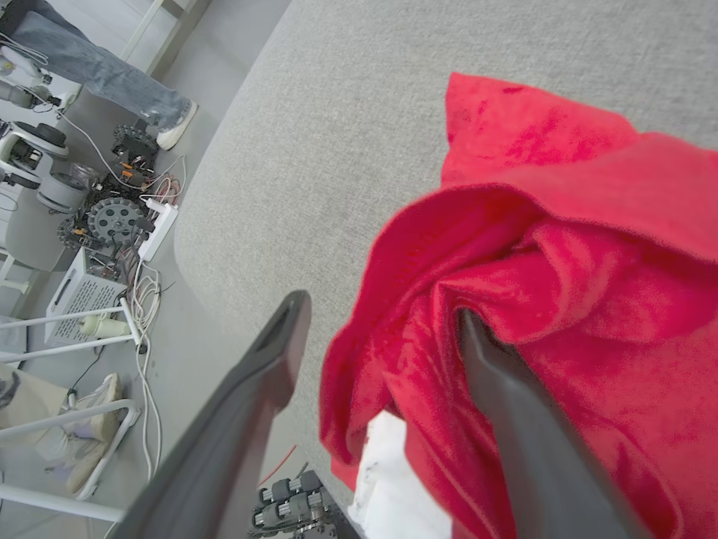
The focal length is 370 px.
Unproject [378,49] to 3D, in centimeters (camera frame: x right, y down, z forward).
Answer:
(1.2, -14.4, 23.7)

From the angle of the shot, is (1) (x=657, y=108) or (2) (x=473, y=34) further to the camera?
(2) (x=473, y=34)

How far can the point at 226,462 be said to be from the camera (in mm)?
60

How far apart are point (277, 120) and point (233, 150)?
0.067 m

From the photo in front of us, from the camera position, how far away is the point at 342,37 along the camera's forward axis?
0.274 meters

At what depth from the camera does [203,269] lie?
1.047 ft

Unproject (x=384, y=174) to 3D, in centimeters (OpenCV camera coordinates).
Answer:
(1.4, -5.2, 19.8)

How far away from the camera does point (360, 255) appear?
0.639 feet

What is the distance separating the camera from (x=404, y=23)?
227 mm

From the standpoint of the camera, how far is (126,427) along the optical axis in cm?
113.2

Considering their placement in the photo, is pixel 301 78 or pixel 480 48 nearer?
pixel 480 48

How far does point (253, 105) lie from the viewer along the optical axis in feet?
1.117

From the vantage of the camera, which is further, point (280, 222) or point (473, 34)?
point (280, 222)

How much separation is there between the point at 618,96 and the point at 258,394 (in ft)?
0.507

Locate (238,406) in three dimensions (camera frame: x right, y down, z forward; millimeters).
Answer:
(-22, 26, 69)

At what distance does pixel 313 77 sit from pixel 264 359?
0.264 meters

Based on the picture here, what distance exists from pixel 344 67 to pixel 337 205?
11.2 cm

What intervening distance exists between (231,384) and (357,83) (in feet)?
0.728

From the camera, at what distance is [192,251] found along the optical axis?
343 millimetres

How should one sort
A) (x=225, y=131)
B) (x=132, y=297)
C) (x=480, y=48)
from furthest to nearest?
(x=132, y=297), (x=225, y=131), (x=480, y=48)

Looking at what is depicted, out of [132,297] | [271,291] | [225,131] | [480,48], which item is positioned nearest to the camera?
[480,48]

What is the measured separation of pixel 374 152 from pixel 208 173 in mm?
225

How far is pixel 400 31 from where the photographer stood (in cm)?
22.6
